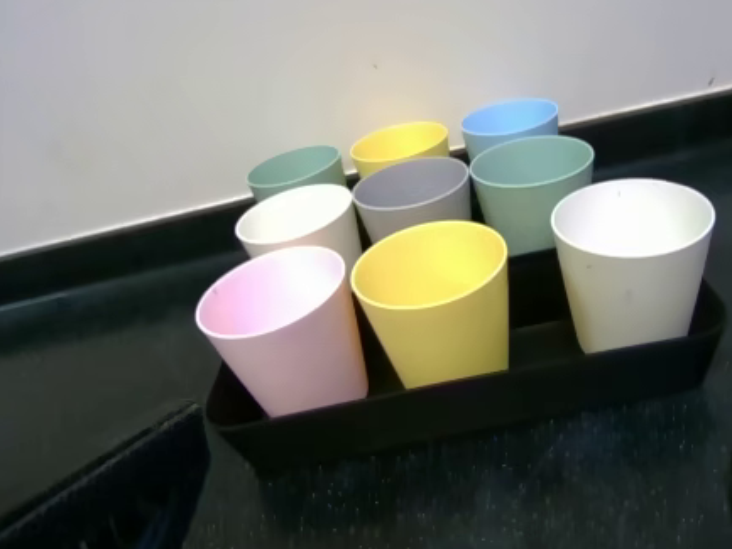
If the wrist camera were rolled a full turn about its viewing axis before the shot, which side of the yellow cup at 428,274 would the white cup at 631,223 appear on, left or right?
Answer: right
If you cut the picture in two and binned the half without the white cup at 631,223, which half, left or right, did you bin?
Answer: left
